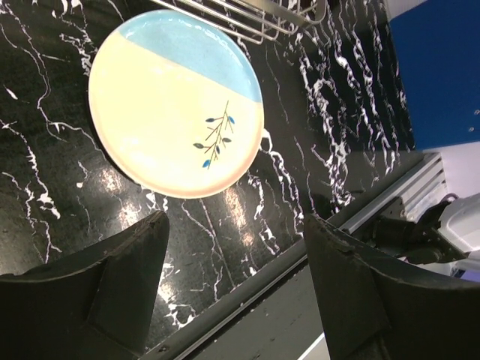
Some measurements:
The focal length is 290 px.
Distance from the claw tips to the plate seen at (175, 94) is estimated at 8.9in.
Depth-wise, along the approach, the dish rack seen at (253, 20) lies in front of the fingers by 13.6in.
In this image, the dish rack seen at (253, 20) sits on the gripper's right.
